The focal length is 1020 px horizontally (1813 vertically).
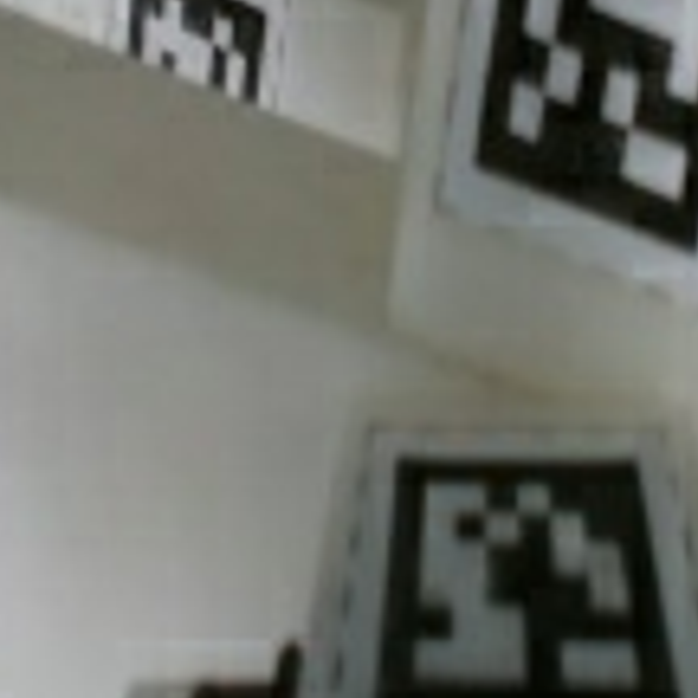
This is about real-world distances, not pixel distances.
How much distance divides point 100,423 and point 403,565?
3.3cm

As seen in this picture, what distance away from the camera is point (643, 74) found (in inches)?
3.23

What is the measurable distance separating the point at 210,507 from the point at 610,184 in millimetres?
38

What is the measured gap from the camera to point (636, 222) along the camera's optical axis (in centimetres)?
8.5

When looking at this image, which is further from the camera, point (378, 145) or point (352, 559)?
point (378, 145)

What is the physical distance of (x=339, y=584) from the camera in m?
0.07

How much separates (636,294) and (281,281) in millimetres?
31

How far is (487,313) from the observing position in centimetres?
8.8

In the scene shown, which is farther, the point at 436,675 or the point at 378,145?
the point at 378,145

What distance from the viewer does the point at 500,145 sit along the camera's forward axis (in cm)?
8.4

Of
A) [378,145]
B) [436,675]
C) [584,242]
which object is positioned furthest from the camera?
[378,145]

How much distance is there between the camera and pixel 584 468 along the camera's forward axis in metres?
0.08

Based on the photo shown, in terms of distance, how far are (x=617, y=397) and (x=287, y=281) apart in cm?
3.0

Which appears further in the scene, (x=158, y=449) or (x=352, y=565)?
(x=158, y=449)

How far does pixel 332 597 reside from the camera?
69mm

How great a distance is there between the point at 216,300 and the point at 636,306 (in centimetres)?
3.6

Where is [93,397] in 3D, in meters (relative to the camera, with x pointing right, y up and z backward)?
(-0.022, -0.002, -0.091)

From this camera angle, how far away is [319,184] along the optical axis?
0.339 feet

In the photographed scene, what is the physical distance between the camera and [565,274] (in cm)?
8.6

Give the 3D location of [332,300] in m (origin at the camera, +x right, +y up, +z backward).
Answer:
(-0.001, 0.002, -0.090)

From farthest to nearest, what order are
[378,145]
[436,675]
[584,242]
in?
[378,145] > [584,242] > [436,675]

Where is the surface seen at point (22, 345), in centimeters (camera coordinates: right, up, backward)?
(-2.8, 0.0, -9.0)

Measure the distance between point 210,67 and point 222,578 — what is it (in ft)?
0.24
